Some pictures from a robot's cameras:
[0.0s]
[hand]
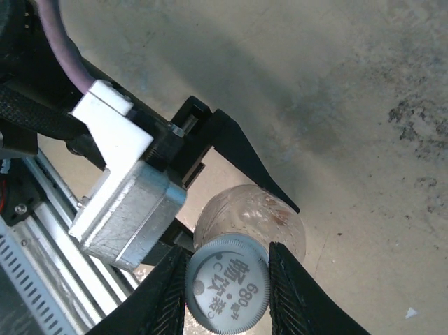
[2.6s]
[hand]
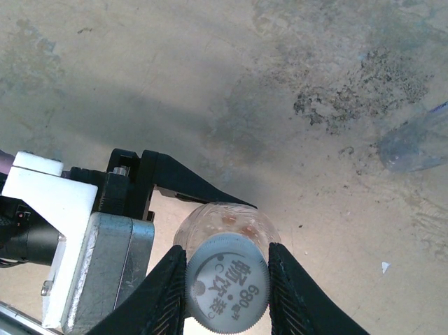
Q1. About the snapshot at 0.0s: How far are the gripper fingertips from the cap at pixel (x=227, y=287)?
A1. 1.7 cm.

